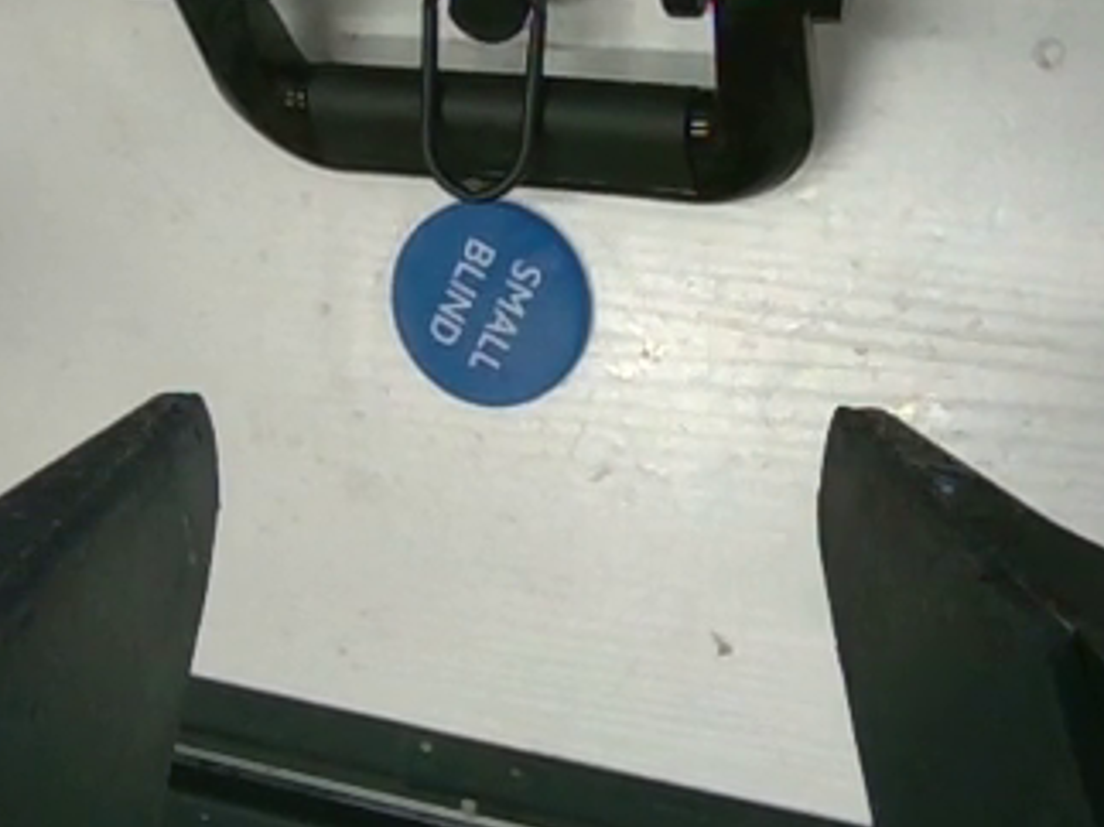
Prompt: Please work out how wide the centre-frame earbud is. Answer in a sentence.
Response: No centre-frame earbud in view, so I can't say.

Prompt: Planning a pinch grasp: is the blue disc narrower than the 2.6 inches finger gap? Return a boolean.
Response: True

